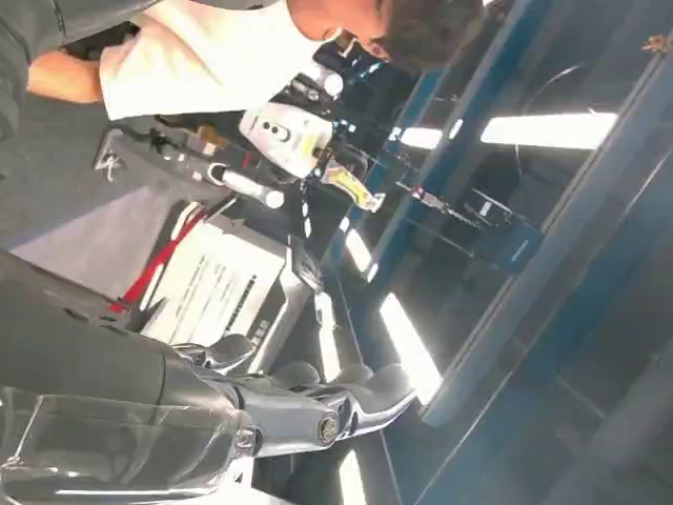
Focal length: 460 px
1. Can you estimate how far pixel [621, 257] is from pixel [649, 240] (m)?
0.137 m
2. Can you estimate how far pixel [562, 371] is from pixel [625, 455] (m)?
0.507 m
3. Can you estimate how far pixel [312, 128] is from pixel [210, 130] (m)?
0.558 m
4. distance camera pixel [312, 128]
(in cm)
206.2 cm
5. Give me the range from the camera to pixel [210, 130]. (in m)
2.253 m
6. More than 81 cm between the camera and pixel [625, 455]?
yep
